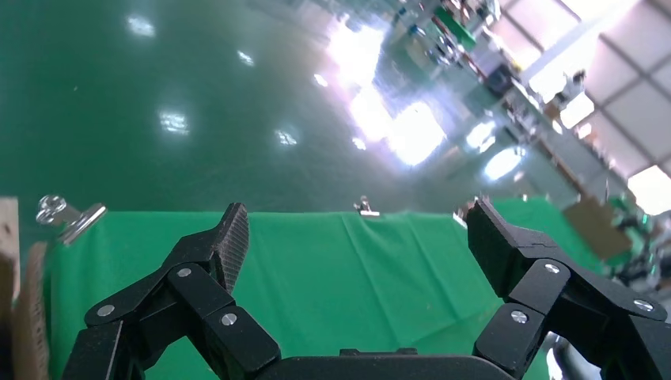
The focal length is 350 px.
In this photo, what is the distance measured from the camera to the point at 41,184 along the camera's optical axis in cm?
44.1

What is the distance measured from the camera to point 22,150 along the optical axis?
446 mm

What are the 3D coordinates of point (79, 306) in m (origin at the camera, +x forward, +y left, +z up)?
(0.400, 0.301, -0.132)

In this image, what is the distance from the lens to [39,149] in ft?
1.506

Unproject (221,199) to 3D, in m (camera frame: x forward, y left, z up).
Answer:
(0.607, 0.201, -0.009)

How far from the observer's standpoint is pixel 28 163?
44.2 centimetres

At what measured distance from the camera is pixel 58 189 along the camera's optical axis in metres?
0.450

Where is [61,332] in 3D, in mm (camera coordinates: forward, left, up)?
(384, 310, -156)

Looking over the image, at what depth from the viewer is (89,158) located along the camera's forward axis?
1.623 ft

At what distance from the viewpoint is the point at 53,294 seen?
1.280 ft

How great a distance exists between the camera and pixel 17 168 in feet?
1.421

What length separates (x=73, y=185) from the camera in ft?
1.525
